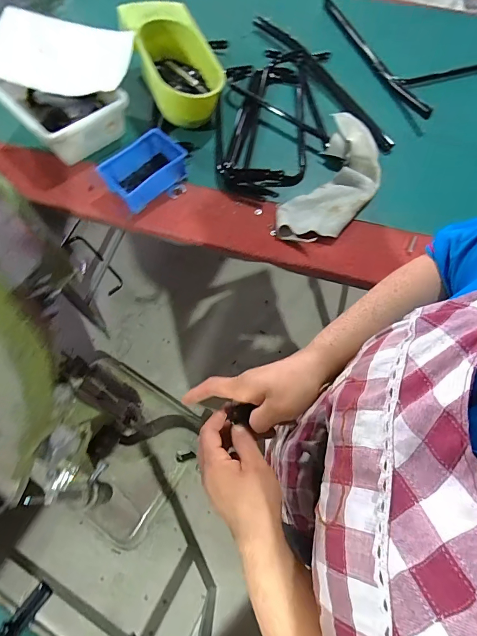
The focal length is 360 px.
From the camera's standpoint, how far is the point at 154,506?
123.7 cm

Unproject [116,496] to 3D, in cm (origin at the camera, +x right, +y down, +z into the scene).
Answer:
(-40.6, 59.3, 120.8)

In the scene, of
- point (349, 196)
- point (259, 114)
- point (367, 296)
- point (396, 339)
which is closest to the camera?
point (396, 339)

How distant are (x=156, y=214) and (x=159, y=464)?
36.93 inches

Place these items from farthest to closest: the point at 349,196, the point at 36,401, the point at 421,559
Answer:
the point at 349,196, the point at 36,401, the point at 421,559

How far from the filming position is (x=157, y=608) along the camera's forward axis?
117.2cm

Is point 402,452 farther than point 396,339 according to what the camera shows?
No

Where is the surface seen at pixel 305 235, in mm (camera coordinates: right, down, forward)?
(122, -152, 649)

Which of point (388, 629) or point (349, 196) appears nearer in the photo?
point (388, 629)

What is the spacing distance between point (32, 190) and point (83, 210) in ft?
0.372

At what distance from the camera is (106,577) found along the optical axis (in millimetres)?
1212

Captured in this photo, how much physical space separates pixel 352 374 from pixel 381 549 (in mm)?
127

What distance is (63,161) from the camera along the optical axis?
0.714 metres

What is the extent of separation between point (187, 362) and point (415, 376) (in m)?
1.332

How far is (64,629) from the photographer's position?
1.129 metres

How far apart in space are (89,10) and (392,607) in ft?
4.811

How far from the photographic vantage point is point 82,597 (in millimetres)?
1196

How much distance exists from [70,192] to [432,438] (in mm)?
727

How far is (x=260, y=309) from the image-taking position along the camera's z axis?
1.607 metres

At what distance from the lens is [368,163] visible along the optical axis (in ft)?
2.337

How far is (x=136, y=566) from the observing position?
1.224 metres

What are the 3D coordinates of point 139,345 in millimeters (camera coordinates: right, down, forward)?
(-417, 115, 1509)

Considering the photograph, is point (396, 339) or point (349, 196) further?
point (349, 196)
